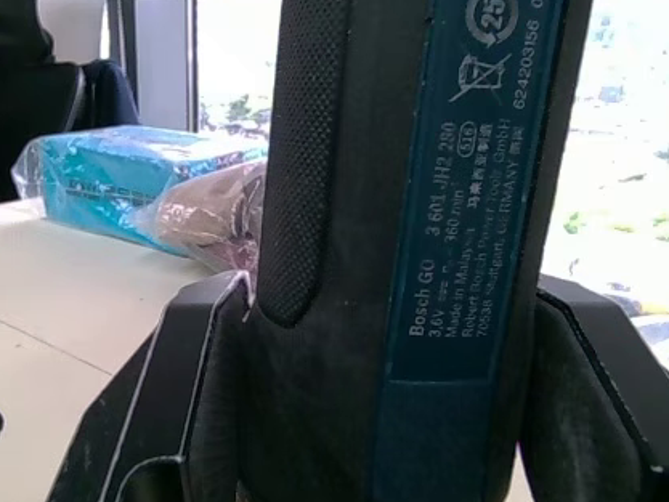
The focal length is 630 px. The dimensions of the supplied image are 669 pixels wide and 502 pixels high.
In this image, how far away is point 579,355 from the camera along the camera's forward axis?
0.070 meters

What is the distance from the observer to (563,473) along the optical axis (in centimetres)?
7.2

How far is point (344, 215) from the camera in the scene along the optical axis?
2.66 inches

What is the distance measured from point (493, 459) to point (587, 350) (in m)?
0.018

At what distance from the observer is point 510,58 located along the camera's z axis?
0.212 ft

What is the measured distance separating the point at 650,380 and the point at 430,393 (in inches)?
0.88

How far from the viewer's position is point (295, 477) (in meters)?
0.077

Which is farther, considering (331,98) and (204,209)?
(204,209)

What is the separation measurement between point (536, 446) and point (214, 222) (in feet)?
1.329

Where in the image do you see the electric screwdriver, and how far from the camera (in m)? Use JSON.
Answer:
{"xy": [408, 198], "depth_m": 0.066}

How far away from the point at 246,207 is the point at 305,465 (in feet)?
1.301

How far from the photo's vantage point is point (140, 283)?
0.439 meters

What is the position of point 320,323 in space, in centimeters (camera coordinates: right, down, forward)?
(-0.2, 0.8, 7.1)

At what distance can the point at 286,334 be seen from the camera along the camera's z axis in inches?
2.90

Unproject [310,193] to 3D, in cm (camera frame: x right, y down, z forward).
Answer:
(-0.3, -0.6, 6.9)

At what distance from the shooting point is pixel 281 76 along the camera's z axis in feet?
0.228
